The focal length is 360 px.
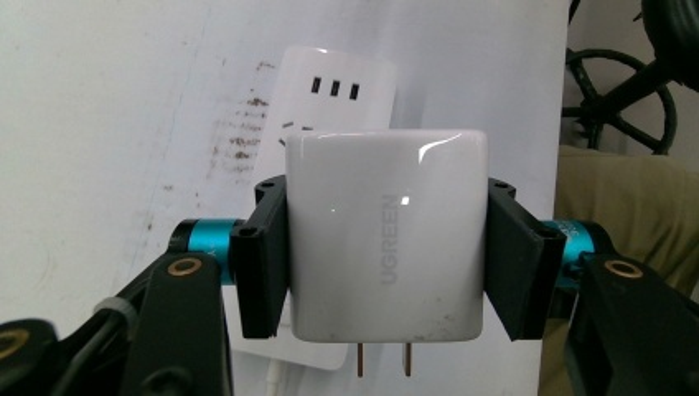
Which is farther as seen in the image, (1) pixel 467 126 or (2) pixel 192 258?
(1) pixel 467 126

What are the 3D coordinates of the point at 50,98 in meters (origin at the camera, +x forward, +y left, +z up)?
(0.289, 0.244, 0.081)

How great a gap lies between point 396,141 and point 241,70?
0.810ft

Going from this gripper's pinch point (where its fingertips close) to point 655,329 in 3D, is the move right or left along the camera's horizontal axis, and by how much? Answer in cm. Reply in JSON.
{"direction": "right", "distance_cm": 3.7}

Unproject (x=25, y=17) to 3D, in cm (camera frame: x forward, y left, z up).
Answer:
(30.4, 27.7, 15.4)

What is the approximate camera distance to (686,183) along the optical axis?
0.379 meters

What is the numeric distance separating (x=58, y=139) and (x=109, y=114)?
43mm

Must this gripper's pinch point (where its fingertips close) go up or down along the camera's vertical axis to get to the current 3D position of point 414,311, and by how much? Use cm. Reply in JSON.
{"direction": "down", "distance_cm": 2.1}

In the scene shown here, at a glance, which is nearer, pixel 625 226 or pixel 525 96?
pixel 525 96

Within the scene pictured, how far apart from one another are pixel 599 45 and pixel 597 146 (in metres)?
0.336

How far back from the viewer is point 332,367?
0.716ft

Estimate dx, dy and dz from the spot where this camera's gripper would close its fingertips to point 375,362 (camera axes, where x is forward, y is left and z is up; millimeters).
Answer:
(131, -8, -105)

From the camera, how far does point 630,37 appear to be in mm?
1015

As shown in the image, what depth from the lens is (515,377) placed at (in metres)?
0.242

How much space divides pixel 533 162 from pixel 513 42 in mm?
104

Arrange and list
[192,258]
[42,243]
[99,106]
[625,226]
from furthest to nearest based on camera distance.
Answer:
[625,226], [99,106], [42,243], [192,258]

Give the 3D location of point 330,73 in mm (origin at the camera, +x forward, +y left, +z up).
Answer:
(258, 14, 90)

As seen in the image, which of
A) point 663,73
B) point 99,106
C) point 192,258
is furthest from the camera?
point 663,73

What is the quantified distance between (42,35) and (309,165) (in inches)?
13.95

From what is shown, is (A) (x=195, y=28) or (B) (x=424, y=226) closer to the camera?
(B) (x=424, y=226)

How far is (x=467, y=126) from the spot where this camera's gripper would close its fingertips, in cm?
19.6

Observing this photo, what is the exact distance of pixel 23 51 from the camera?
29.8 centimetres

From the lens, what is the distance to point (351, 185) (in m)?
0.087

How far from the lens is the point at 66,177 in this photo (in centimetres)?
27.5

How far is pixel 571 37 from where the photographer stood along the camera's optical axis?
1.007 metres

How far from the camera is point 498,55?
0.292 metres

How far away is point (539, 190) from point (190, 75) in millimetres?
291
